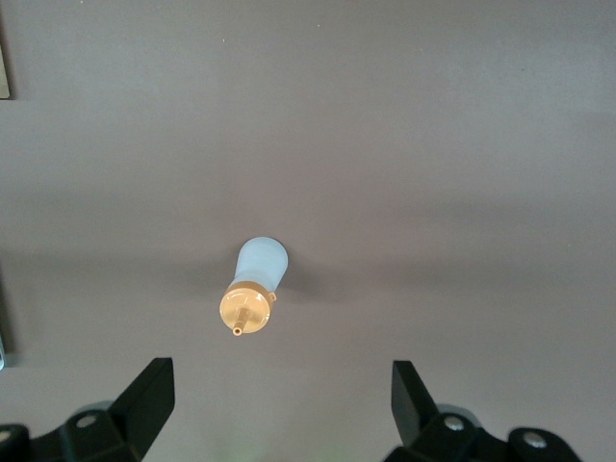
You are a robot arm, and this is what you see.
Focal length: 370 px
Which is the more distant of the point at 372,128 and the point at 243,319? the point at 372,128
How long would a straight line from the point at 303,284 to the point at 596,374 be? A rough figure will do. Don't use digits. four hundred ninety-two millimetres
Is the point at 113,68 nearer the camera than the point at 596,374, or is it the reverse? the point at 113,68
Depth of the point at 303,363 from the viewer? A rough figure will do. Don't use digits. five hundred eighty-seven millimetres
